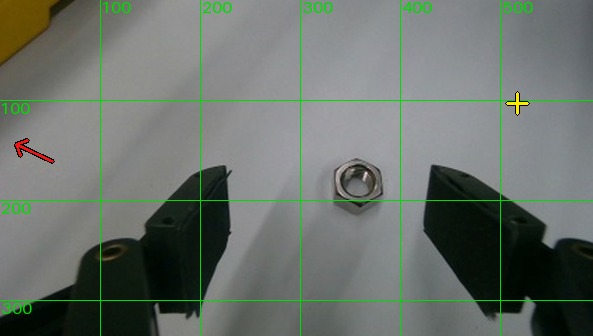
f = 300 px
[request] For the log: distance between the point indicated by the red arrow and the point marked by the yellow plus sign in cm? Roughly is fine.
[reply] 26 centimetres
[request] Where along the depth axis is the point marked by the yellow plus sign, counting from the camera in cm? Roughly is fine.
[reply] 16 centimetres
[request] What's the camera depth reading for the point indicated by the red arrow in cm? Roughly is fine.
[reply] 16 centimetres
